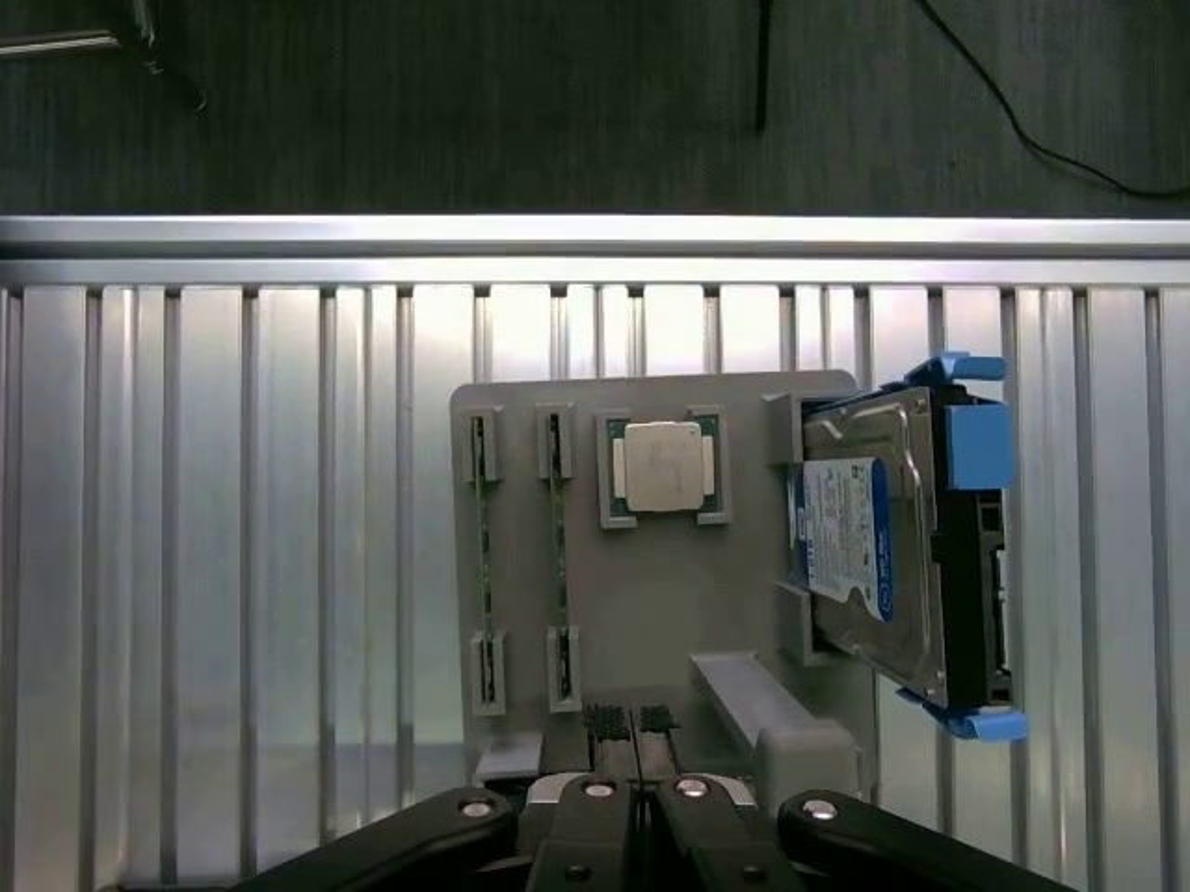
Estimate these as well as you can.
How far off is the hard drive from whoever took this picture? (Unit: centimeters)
Approximately 24.7 cm.
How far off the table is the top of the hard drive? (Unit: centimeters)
Its top is 16.3 cm up.
